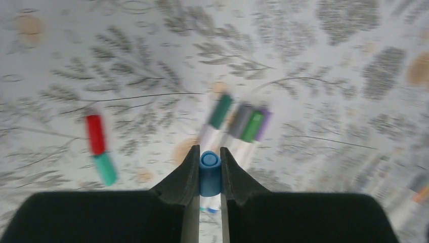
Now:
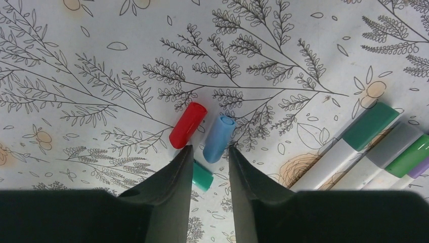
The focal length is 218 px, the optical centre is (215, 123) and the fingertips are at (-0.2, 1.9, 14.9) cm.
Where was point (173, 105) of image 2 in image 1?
[74, 119]
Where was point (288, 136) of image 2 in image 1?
[171, 129]
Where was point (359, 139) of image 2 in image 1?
[217, 121]
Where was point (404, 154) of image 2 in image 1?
[248, 127]
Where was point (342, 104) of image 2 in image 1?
[201, 99]
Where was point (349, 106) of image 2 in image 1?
[206, 100]
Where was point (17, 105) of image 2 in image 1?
out of view
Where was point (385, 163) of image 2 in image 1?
[237, 135]
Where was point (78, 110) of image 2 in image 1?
out of view
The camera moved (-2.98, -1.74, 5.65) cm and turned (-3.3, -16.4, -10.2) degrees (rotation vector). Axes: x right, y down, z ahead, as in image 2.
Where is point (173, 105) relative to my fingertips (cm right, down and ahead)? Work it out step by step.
Match in image 1: (74, 119)
Lens distortion: small, but the parallax is too slight for a reliable depth
Estimated depth ≈ 13.7 cm
Right of the camera = (x − centre x) × depth / focal length = (173 − 215) × 13.7 / 218 = -2.6 cm
Down from the camera = (y − centre y) × depth / focal length = (105 − 123) × 13.7 / 218 = -1.1 cm
From the fingertips = (right, down, depth) − fingertips = (-2.6, -1.1, 13.7) − (-0.2, 1.9, 14.9) = (-2.4, -3.0, -1.2) cm
If I closed now, would that point be between the fingertips? no
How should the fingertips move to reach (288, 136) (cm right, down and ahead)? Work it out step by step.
Match in image 1: (171, 129)
Lens distortion: small
With the camera's turn undone = (171, 129) rotated by (3.3, 16.4, 10.2) degrees = (234, 114)
Shift in x = 234 − 288 = -54 px
Pixels from centre = 234 − 215 = 19 px
Depth = (focal length × move right − pixels from centre × move ahead) / shift = (218 × (-2.98) − 19 × 5.65) / (-54) = (-649.64 − 107.35) / (-54) = -756.99 / (-54) = 14.0 cm
Right of the camera = (x − centre x) × depth / focal length = (288 − 215) × 14.0 / 218 = 4.7 cm
Down from the camera = (y − centre y) × depth / focal length = (136 − 123) × 14.0 / 218 = 0.8 cm
From the fingertips = (right, down, depth) − fingertips = (4.7, 0.8, 14.0) − (-0.2, 1.9, 14.9) = (4.9, -1.1, -0.9) cm
If I closed now, would that point be between the fingertips? maybe
